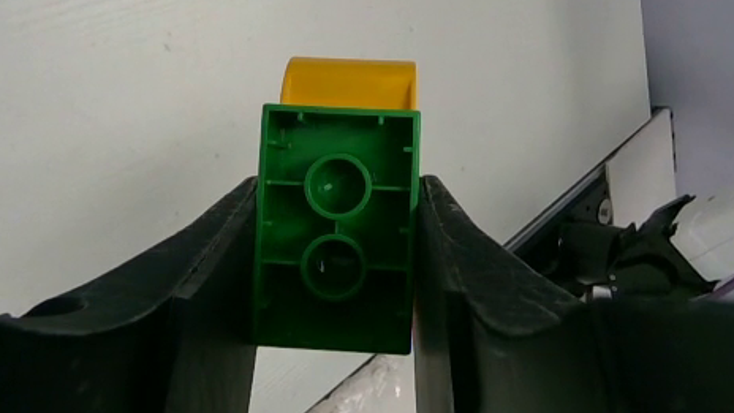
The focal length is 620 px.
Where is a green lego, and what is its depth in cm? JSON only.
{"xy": [337, 249], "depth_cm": 12.8}
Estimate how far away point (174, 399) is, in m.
0.072
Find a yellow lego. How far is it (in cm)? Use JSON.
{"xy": [350, 81], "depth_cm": 14.9}
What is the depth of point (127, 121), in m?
0.320
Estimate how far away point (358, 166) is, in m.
0.126
